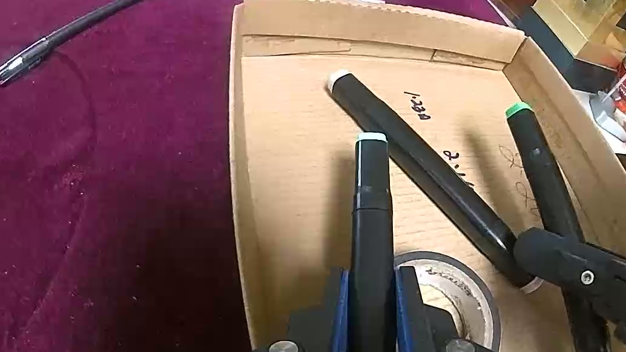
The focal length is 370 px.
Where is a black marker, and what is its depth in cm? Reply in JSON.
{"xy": [416, 158], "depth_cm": 17.6}
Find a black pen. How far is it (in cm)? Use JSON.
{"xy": [123, 2], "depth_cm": 20.2}
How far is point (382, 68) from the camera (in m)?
0.227
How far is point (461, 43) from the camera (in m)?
0.237
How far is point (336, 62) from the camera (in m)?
0.219
